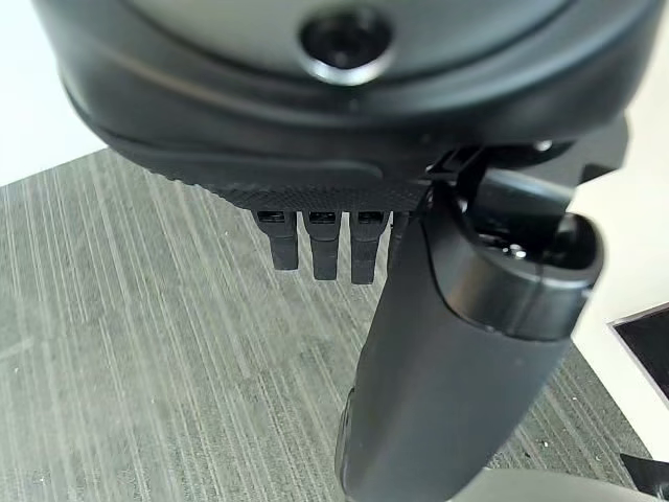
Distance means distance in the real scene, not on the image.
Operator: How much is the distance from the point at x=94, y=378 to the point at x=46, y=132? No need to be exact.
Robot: 56 centimeters
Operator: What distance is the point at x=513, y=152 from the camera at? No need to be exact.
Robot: 6 centimeters
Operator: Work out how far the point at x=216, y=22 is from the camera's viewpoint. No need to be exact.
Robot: 4 centimeters
